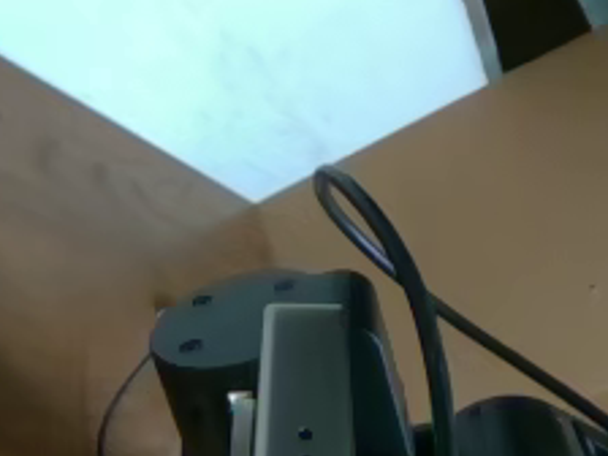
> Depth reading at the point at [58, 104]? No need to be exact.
78 cm
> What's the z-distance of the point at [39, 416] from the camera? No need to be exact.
54 cm
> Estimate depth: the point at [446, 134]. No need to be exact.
115 cm
